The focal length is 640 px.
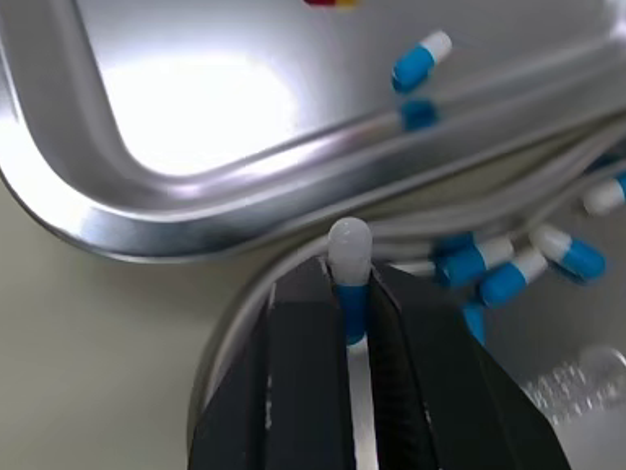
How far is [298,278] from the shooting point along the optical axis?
3.55 inches

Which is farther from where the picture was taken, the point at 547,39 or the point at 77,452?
the point at 547,39

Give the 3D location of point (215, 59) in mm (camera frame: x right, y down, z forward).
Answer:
(-29, -52, 189)

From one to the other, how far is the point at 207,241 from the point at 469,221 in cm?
6.2

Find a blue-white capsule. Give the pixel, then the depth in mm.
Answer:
[347,249], 99 mm

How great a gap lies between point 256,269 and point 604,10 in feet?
0.439

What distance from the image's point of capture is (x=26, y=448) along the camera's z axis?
0.516 feet

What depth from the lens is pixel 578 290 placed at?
17.1 centimetres

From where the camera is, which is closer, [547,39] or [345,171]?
[345,171]

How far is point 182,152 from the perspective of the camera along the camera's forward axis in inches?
7.13

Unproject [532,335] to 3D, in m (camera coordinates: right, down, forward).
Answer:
(0.058, 0.026, 0.168)

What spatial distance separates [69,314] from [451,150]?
107mm

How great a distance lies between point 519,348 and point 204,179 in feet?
0.317

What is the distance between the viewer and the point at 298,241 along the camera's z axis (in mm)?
154

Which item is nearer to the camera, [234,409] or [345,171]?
[234,409]

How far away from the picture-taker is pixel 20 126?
154 millimetres

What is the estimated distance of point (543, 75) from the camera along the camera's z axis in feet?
0.624

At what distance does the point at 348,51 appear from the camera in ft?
0.627
